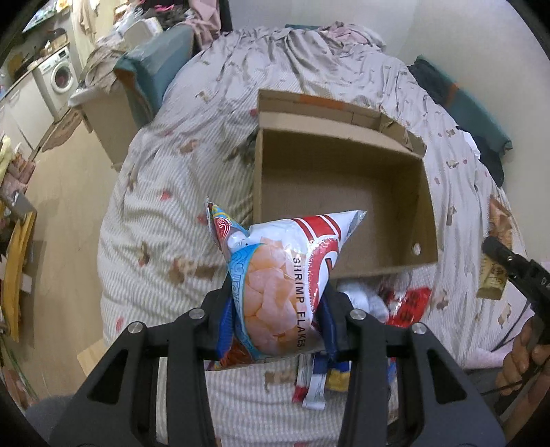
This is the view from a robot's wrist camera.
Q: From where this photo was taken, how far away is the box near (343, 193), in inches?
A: 14.4 inches from the camera.
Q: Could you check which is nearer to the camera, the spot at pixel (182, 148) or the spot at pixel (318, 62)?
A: Should be the spot at pixel (182, 148).
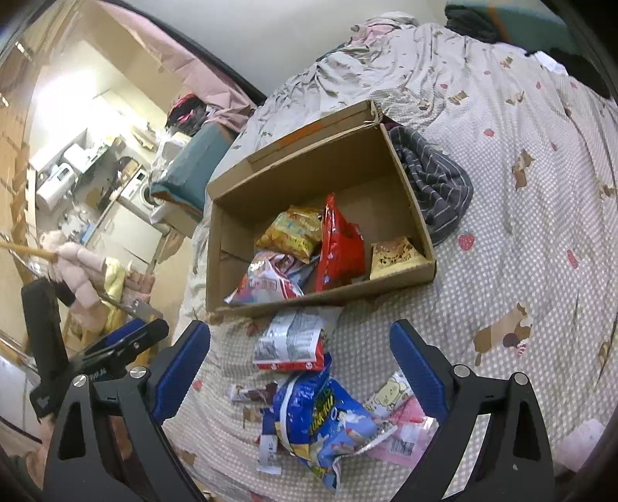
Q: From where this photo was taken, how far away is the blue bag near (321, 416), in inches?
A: 7.9 inches from the camera.
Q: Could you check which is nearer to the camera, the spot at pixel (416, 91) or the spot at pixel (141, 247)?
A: Should be the spot at pixel (416, 91).
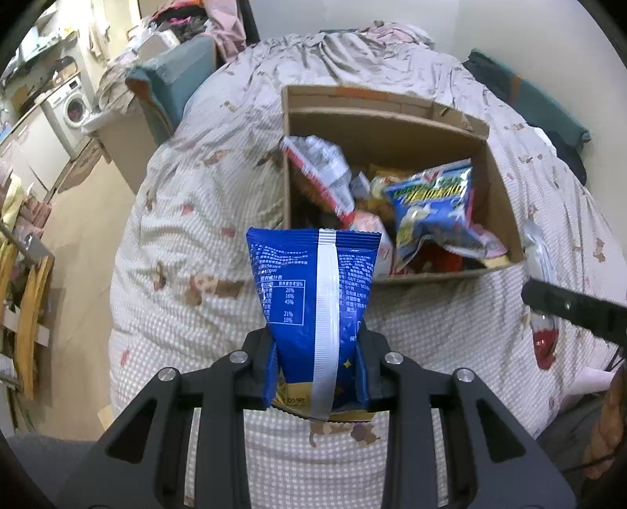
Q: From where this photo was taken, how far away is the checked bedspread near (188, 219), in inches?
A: 12.4 inches from the camera.
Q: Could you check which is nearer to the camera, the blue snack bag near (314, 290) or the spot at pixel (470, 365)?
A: Should be the blue snack bag near (314, 290).
